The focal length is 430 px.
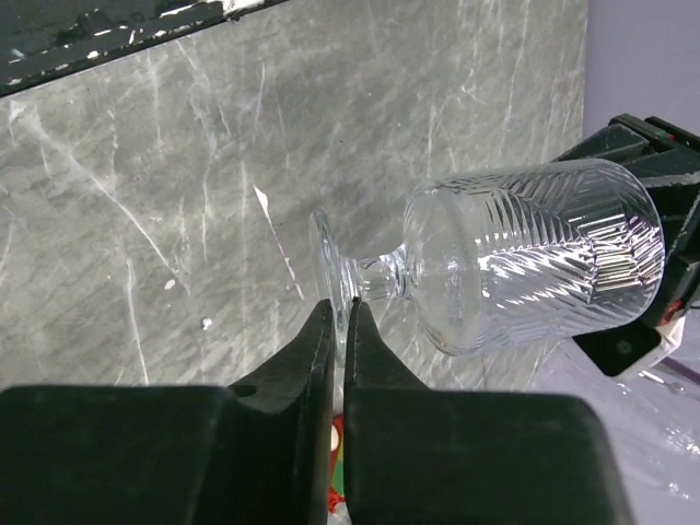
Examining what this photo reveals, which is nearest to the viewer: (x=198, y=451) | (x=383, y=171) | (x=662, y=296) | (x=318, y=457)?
(x=198, y=451)

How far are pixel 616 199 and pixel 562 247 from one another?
1.14 inches

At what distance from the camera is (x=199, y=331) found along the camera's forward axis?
31.6 centimetres

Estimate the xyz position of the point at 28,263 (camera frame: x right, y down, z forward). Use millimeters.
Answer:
(-181, 2, 234)

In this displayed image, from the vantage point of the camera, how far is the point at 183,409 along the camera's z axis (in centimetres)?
3.3

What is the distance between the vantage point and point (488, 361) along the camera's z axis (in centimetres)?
64.9

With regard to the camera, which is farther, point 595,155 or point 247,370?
point 247,370

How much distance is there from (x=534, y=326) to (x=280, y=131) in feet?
0.768

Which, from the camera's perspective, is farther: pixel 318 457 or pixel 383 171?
pixel 383 171

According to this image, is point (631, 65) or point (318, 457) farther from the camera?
point (631, 65)

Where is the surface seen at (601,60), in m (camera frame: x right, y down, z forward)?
(0.338, -0.277, 0.592)

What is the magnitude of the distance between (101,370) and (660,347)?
35.2cm

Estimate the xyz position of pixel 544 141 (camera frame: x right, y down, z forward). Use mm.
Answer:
(245, -156, 563)

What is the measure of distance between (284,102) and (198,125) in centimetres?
6.6

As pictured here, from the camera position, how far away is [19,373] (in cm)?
24.7

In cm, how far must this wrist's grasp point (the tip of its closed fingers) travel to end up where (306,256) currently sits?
21.6

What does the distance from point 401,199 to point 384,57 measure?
0.127m

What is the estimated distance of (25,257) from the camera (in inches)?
9.16

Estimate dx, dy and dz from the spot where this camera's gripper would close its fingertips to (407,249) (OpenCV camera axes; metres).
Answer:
(0.023, -0.022, 0.006)

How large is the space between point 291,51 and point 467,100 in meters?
0.211

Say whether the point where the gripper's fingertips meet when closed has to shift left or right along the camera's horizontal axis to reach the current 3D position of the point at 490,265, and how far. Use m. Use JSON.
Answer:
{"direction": "right", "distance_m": 0.046}

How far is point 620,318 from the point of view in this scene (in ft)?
0.497

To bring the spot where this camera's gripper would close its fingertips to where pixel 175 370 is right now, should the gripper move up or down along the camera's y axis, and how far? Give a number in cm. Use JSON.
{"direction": "down", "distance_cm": 6.2}

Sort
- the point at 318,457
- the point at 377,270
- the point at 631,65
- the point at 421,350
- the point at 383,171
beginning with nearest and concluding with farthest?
the point at 318,457 → the point at 377,270 → the point at 383,171 → the point at 421,350 → the point at 631,65

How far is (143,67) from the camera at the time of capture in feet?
0.796

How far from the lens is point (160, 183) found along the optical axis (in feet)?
0.876

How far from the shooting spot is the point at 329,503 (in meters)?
0.105
